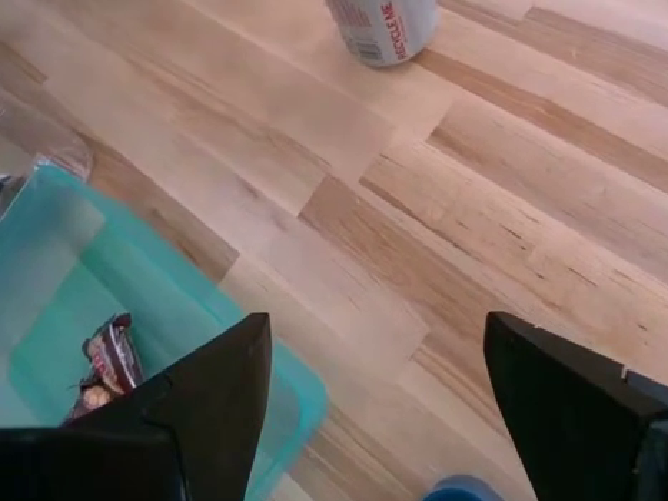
Judging from the image, how far is the surface at (231, 196) from the surface at (125, 102) (meters)? Leave out the unit.
0.144
How much further away from here is the surface at (183, 312) than the surface at (182, 365) (meters)? Leave out the unit.
0.260
How long would a straight line from the surface at (183, 312) to the surface at (610, 404) be (meters)? Leave out the unit.
0.312
In this image, which is closer: the surface at (610, 404) or the surface at (231, 196)?
surface at (610, 404)
is the surface at (511, 341) more distant from the lens than the surface at (33, 422)
Answer yes or no.
No
Distance of the surface at (125, 102) from the lens (meters)? Leave out the unit.
0.397
